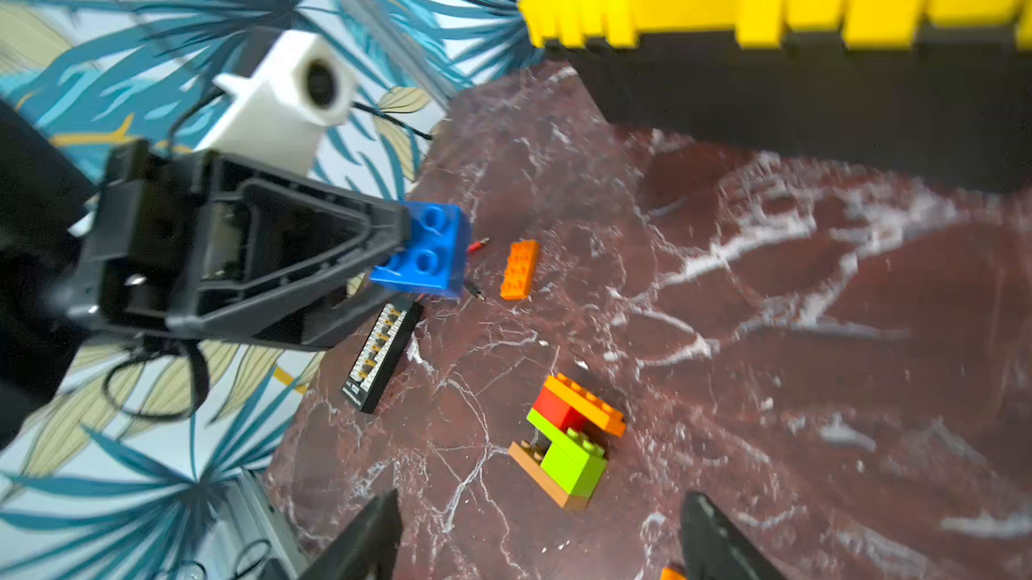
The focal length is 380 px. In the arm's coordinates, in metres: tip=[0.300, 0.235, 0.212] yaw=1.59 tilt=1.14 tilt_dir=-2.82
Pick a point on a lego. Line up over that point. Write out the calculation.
Lego: at (426, 268)
Going straight down, the gripper lands at: (715, 547)
Offset right in the image ≈ -0.042 m
Offset up in the image ≈ 0.077 m
Image right, in the arm's axes = (cos(yaw), sin(yaw)) = (cos(1.59), sin(1.59)) = (-0.019, 1.000)
Image up, in the arm's axes = (-sin(yaw), cos(yaw)) = (-1.000, -0.019)
Move = offset right × image right + offset up × image up = -0.042 × (-0.019, 1.000) + 0.077 × (-1.000, -0.019) = (-0.076, -0.043) m
Target = tip + move = (0.300, 0.235) + (-0.076, -0.043) = (0.224, 0.192) m
Length of the move = √((-0.076)² + (-0.043)²) = 0.087 m
Lined up before moving (within 0.02 m)? 0.087 ≥ 0.02, so no
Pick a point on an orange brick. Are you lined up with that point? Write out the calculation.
Orange brick: at (608, 418)
Going straight down, the gripper lands at: (715, 547)
Offset right in the image ≈ -0.049 m
Offset up in the image ≈ 0.073 m
Image right, in the arm's axes = (cos(yaw), sin(yaw)) = (cos(1.59), sin(1.59)) = (-0.019, 1.000)
Image up, in the arm's axes = (-sin(yaw), cos(yaw)) = (-1.000, -0.019)
Move = offset right × image right + offset up × image up = -0.049 × (-0.019, 1.000) + 0.073 × (-1.000, -0.019) = (-0.072, -0.050) m
Target = tip + move = (0.300, 0.235) + (-0.072, -0.050) = (0.228, 0.185) m
Length of the move = √((-0.072)² + (-0.050)²) = 0.088 m
Lined up (within 0.02 m)? 0.088 ≥ 0.02, so no
